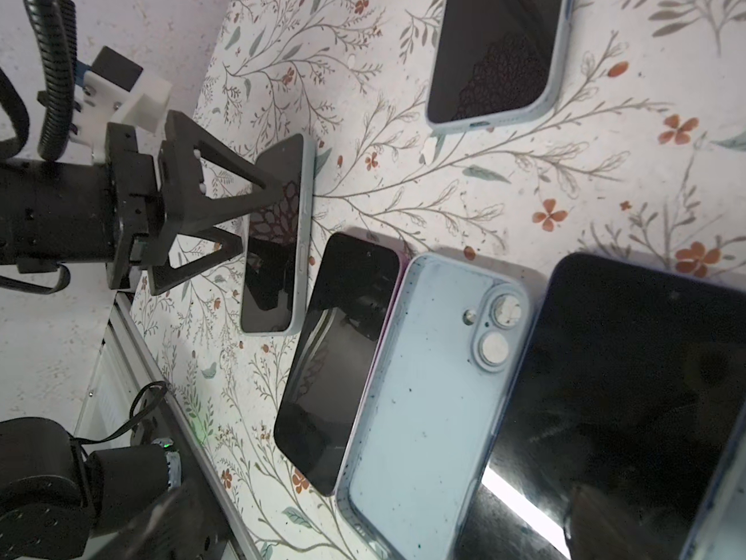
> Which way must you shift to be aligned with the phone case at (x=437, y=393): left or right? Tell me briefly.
Should be right.
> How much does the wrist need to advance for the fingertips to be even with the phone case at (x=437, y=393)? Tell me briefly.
9.4 cm more.
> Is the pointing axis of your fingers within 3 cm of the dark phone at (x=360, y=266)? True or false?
True
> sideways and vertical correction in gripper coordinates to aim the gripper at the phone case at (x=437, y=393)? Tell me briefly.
It's 2.8 cm right and 4.6 cm down.
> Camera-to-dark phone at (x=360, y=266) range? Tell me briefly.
That's 23.8 cm.
